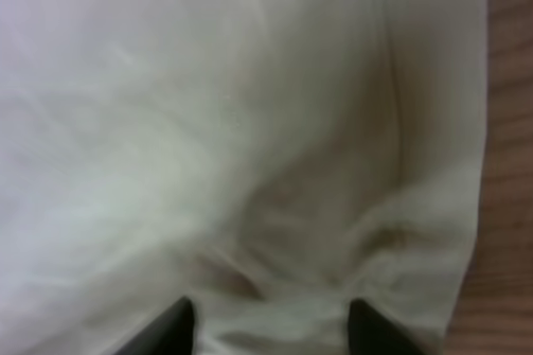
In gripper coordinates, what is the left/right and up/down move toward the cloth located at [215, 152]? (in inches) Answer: 0.8 inches to the left; 1.1 inches up
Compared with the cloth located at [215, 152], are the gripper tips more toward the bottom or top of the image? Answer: bottom
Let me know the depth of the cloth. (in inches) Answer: 5.2 inches
